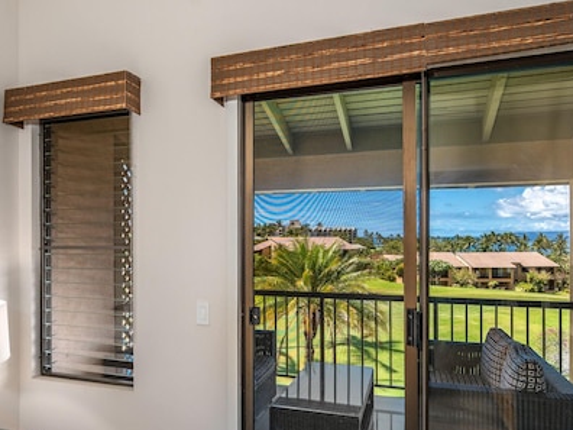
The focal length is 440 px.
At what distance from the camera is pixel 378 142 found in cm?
200

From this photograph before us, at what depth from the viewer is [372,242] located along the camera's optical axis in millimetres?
1973

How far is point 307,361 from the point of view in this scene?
2038 millimetres

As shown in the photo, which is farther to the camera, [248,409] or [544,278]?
[248,409]

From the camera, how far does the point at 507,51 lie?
1.77 m

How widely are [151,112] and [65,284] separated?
1135 millimetres

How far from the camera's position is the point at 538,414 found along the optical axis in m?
1.69

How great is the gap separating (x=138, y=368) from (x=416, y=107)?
6.08ft

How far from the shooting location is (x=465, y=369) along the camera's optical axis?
5.90 feet

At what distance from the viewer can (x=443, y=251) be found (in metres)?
1.86

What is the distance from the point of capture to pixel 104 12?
246cm

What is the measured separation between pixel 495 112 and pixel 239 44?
119 centimetres

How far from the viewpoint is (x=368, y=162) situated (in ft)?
6.57

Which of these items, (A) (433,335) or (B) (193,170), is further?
(B) (193,170)

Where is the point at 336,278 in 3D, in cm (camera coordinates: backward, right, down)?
(-204, 23, 30)

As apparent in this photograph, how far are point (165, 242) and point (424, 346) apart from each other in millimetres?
1328

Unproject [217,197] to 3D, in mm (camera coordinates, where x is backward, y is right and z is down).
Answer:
(-2159, -339, -81)

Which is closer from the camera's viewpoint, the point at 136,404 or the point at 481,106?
the point at 481,106

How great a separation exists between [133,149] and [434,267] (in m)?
1.60

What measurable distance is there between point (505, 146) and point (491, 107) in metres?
0.17

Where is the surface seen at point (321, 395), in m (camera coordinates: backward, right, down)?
(-2.00, 0.16, 0.84)
